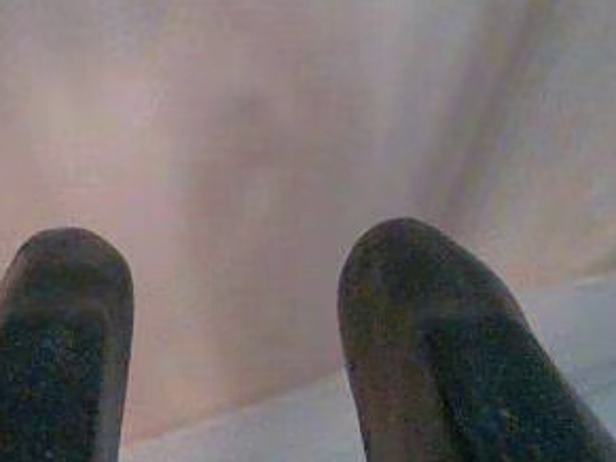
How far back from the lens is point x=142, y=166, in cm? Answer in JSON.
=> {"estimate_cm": 21}
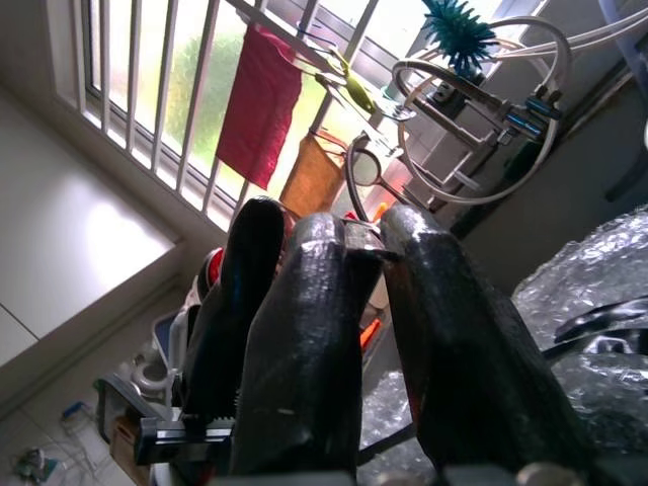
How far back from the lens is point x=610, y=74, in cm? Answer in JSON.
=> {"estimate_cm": 51}
